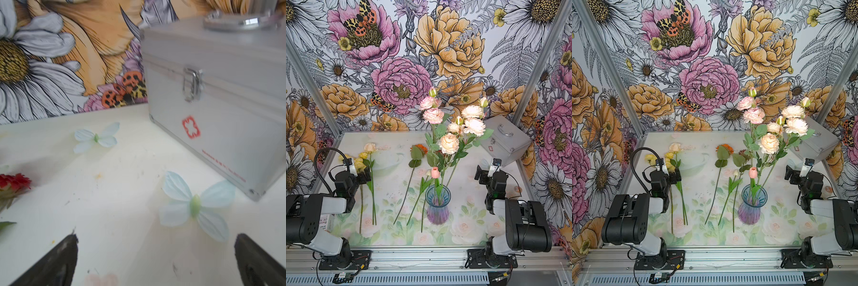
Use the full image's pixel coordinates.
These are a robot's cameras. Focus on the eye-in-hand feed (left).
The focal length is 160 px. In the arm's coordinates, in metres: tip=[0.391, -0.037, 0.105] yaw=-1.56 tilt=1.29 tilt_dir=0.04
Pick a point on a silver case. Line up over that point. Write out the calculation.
Silver case: at (241, 94)
Going straight down, the gripper lands at: (168, 280)
Gap right in the picture ≈ 0.086 m
Gap up in the picture ≈ 0.117 m
Picture right, in the arm's axes = (cos(yaw), sin(yaw)) = (cos(-1.56), sin(-1.56)) = (0.011, -1.000)
Picture up, in the arm's axes = (-sin(yaw), cos(yaw)) = (1.000, 0.011)
Move = gap right * picture right + gap up * picture up = 0.086 * (0.011, -1.000) + 0.117 * (1.000, 0.011) = (0.118, -0.085) m
Target = tip + move = (0.391, -0.037) + (0.118, -0.085) = (0.509, -0.122) m
Distance to move = sqrt(0.118^2 + (-0.085)^2) = 0.145 m
Lined up before the move (within 0.02 m)? 0.145 >= 0.02, so no
